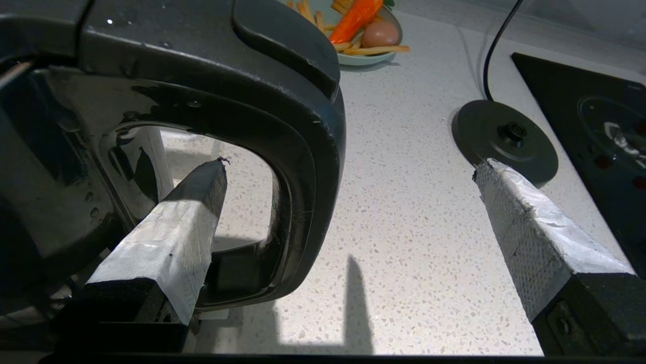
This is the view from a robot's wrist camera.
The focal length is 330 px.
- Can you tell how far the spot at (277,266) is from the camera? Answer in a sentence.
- The depth is 0.141 meters.
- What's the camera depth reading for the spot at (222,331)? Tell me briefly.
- Roughly 0.236 meters from the viewpoint.
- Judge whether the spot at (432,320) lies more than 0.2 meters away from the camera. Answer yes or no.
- yes
